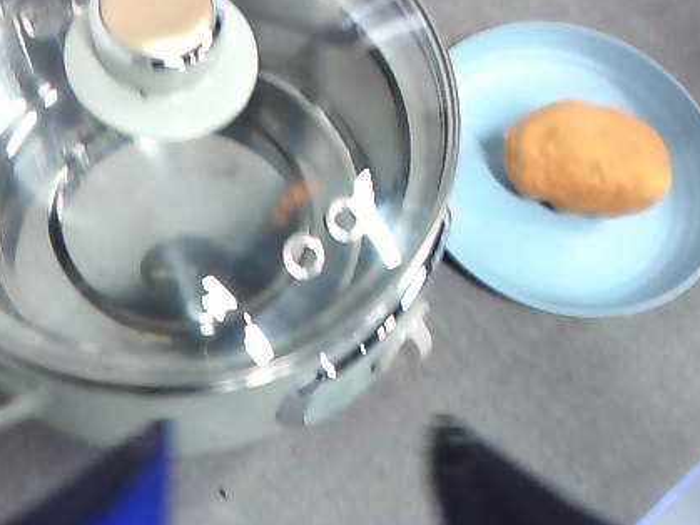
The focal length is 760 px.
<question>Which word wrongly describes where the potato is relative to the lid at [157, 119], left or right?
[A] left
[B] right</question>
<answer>[A] left</answer>
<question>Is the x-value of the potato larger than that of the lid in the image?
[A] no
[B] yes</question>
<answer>[B] yes</answer>
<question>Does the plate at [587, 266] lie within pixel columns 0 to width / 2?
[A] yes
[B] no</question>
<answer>[B] no</answer>
